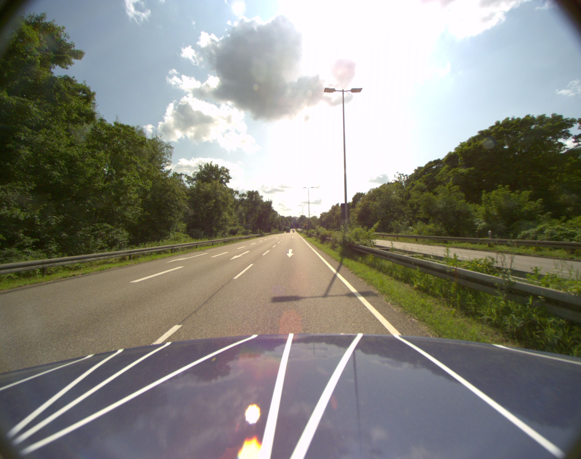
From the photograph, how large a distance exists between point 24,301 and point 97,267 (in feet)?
18.4

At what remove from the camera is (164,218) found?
791 inches

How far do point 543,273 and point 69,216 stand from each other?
2305 centimetres

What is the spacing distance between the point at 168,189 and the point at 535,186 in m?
44.0

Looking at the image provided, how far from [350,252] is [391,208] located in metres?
43.0

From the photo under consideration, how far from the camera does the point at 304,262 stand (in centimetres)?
1014

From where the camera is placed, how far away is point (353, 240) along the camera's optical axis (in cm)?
1011

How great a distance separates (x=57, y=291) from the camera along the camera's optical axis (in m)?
6.72

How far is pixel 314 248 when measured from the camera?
17587 mm

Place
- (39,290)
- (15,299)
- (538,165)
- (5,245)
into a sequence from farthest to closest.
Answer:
1. (538,165)
2. (5,245)
3. (39,290)
4. (15,299)

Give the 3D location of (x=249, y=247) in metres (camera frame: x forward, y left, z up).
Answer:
(21.11, 4.36, -1.66)

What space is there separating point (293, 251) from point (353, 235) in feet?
20.1

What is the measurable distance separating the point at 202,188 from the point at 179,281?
26515 millimetres

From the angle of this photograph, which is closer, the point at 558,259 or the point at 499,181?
the point at 558,259

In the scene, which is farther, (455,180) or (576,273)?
(455,180)

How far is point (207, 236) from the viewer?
93.3 feet

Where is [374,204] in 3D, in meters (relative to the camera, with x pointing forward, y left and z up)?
(44.75, -18.16, 5.94)

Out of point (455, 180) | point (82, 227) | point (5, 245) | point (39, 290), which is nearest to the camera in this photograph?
point (39, 290)

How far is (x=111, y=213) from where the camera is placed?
52.8 ft

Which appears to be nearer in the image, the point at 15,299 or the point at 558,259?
the point at 15,299

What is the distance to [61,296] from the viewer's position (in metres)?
5.97

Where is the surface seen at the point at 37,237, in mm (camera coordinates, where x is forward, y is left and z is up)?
(10235, 12755, -305)

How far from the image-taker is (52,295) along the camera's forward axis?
622cm
